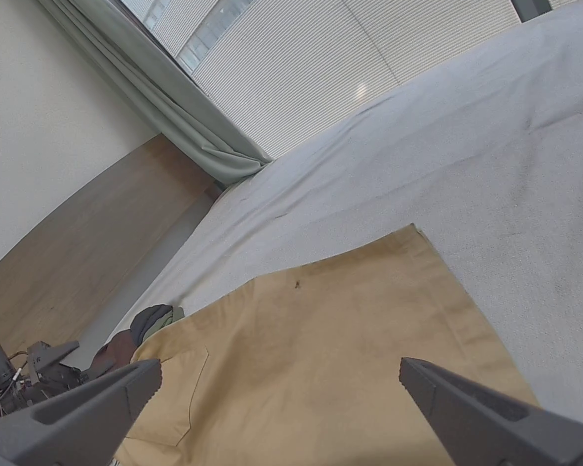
From the camera, how far is the spot at <277, 417>, in mm? Answer: around 173 mm
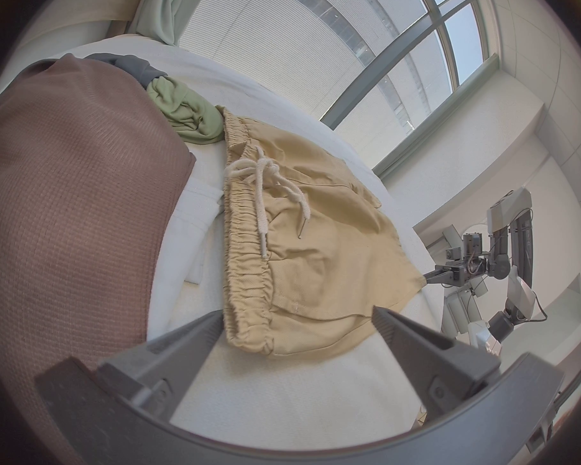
From the camera, how far is the spot at <219, 360>, in mm? Answer: around 80 mm
